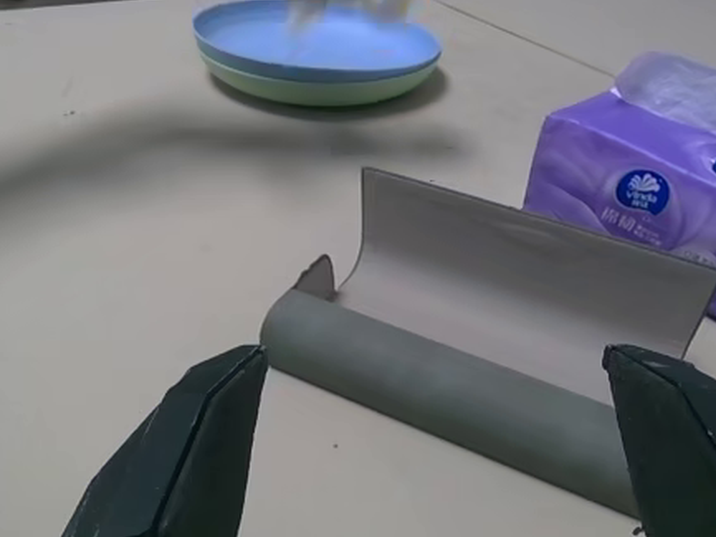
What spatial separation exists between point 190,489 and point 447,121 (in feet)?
1.377

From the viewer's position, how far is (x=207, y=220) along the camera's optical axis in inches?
13.48

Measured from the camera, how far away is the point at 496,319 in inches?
11.48

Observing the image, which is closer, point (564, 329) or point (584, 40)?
point (564, 329)

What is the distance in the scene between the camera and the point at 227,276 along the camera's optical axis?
0.995 feet

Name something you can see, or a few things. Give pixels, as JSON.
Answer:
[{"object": "grey oblong glasses case", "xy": [493, 332]}]

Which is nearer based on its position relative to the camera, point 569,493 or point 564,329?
point 569,493

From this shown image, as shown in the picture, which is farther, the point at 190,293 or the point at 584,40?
the point at 584,40

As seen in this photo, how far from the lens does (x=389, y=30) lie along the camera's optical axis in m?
0.577

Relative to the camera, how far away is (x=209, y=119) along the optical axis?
0.447 metres

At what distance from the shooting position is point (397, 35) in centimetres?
56.7

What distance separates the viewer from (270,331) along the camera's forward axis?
0.250 meters

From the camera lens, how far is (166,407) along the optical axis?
9.6 centimetres

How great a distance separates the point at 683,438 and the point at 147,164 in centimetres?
35.1

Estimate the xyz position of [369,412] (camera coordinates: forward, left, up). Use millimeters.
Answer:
(240, -4, -53)

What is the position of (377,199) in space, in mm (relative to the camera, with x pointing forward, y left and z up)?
(301, -9, 31)

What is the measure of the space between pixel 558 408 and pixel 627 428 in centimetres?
10.5

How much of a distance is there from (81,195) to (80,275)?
75mm
